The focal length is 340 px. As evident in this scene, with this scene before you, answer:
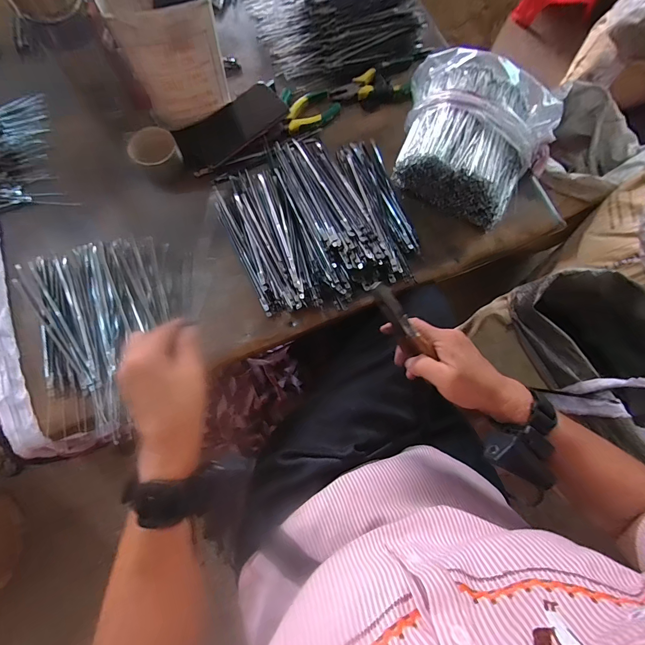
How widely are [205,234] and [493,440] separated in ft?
1.443

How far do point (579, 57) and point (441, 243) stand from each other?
5.322ft

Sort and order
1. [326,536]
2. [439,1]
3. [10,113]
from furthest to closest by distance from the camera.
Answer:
[439,1] → [10,113] → [326,536]

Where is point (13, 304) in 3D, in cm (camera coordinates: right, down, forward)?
(-40.6, -2.3, 44.6)

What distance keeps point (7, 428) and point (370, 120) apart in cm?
66.9

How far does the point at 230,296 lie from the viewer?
471 mm

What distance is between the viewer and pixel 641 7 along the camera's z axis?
1.117 m

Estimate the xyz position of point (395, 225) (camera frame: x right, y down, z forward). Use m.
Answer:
(0.105, -0.139, 0.487)

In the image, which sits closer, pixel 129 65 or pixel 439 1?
pixel 129 65

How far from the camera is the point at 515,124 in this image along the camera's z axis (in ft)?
1.517

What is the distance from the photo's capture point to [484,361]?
0.349 meters

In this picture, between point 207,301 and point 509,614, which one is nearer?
point 509,614

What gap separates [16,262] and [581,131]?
1.360 m

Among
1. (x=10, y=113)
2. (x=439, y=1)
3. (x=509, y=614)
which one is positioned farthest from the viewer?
(x=439, y=1)

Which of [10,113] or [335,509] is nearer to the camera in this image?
[335,509]

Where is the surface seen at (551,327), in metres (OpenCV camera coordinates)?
(0.369, 0.008, 0.546)

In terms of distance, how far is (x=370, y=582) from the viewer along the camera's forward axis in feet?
0.793

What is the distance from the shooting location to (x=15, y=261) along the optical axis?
1.514 feet

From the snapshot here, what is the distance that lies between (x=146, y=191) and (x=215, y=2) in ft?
1.257

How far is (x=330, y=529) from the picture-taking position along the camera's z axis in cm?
34.3

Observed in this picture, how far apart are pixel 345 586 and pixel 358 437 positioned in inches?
6.51

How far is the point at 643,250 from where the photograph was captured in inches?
26.17

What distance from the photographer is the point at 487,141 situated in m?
0.453
